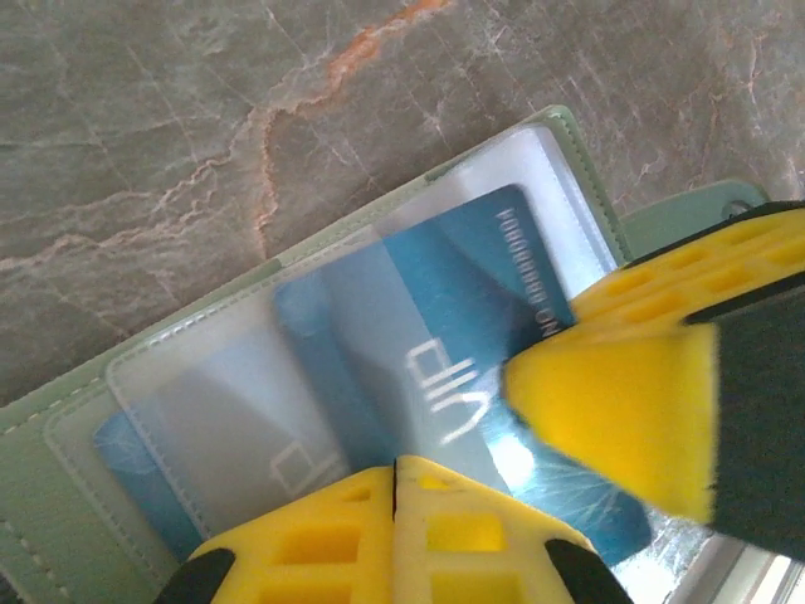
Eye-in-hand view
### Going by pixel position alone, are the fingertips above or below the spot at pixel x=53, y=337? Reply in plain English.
In the image, the fingertips are below the spot at pixel x=53, y=337.

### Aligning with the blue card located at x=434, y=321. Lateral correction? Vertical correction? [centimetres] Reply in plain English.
In the wrist camera view, aligning the jaws with the blue card located at x=434, y=321 takes a move of 0.6 cm to the right and 2.6 cm up.

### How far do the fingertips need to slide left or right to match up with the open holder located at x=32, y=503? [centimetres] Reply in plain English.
The horizontal offset in the image from the tool tip to the open holder located at x=32, y=503 is 5.5 cm to the left.

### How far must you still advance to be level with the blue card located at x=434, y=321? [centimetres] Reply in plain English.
For the fingertips to be even with the blue card located at x=434, y=321, the arm must advance 1.8 cm.

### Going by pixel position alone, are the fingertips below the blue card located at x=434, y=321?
Yes.

